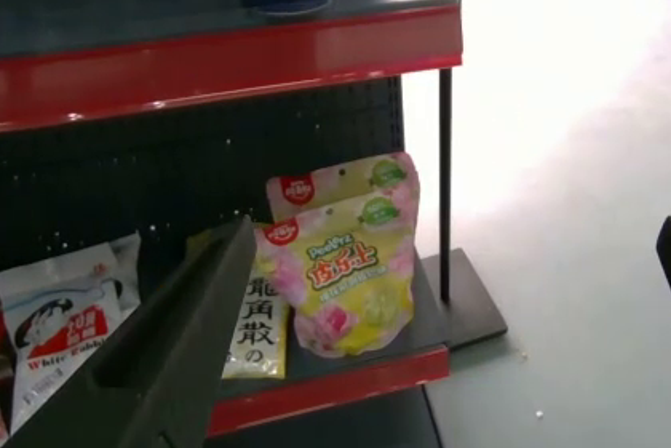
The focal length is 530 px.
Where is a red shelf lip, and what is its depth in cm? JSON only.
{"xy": [29, 92], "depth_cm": 31.8}
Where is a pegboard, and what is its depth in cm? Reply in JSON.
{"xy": [23, 196], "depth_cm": 72.6}
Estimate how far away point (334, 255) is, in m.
0.58
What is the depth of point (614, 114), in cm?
199.9
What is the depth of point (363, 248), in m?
0.59
